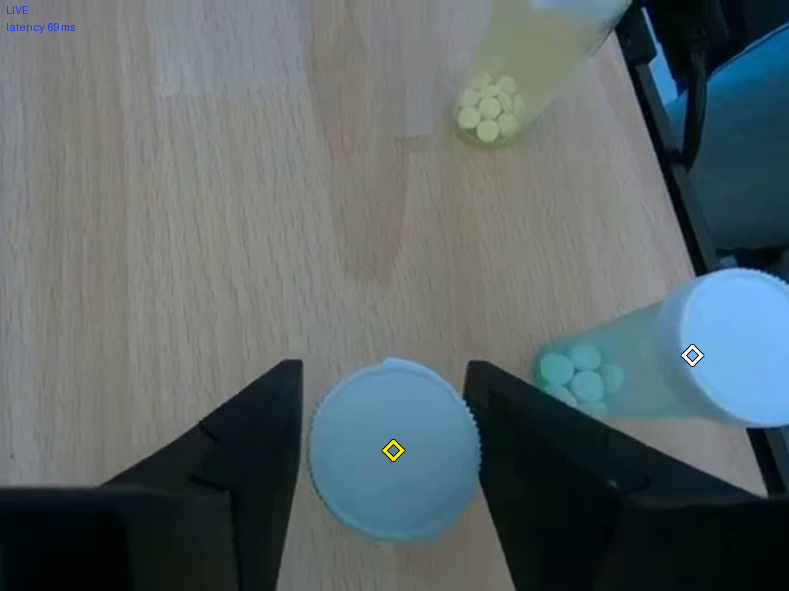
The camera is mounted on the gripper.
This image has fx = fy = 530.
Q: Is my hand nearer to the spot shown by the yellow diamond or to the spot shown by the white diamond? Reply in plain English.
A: The spot shown by the yellow diamond, it's closer.
